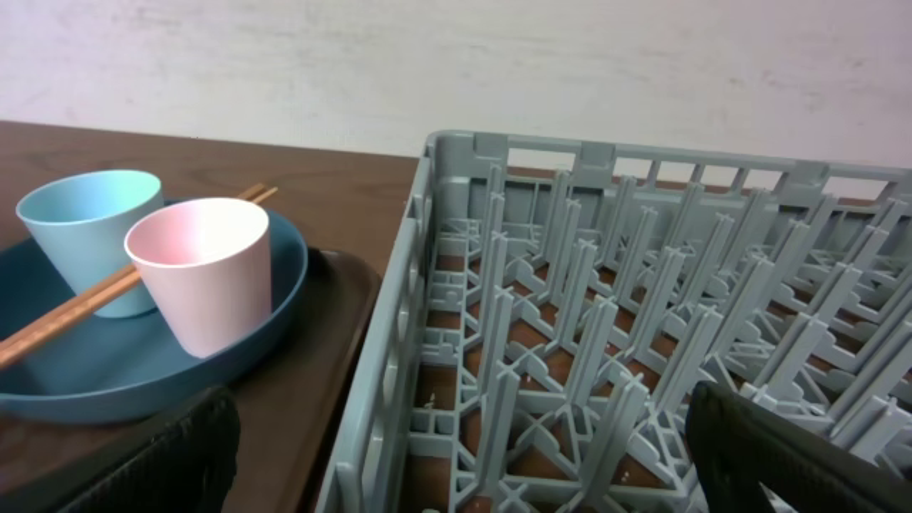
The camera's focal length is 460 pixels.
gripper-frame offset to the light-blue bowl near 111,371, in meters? Left by 0.210m; down by 0.111m; forward by 0.153m
